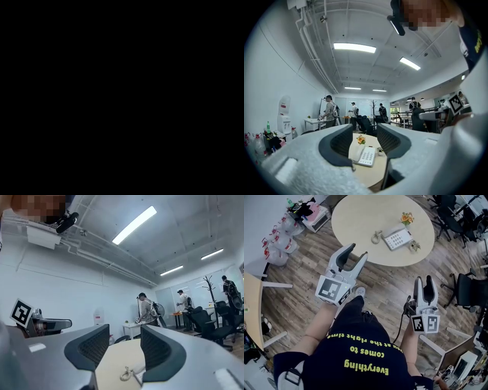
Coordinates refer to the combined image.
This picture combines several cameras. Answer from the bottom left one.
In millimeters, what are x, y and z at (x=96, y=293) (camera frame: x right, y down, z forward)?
(-854, 30, 2502)

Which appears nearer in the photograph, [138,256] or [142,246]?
[142,246]

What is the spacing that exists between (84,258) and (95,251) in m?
0.520

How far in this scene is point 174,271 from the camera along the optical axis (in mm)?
4185

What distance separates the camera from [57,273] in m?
1.833

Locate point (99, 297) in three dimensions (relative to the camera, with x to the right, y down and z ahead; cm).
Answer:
(-74.3, 18.3, 254.6)

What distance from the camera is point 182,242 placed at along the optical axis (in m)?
2.477

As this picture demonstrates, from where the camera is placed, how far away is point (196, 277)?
3.190m

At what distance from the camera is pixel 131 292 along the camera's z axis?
143.59 inches

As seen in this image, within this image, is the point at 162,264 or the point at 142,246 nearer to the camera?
the point at 142,246

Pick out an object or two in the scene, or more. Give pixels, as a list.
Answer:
- cord (126, 374)

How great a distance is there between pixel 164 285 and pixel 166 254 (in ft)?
6.584

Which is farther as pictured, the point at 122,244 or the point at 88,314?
the point at 122,244

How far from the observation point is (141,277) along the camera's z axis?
356.1cm

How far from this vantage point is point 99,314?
2.144 metres

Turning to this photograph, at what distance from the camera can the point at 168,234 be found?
2.239 metres

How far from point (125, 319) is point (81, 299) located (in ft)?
5.841

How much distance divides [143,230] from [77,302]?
10.517 feet
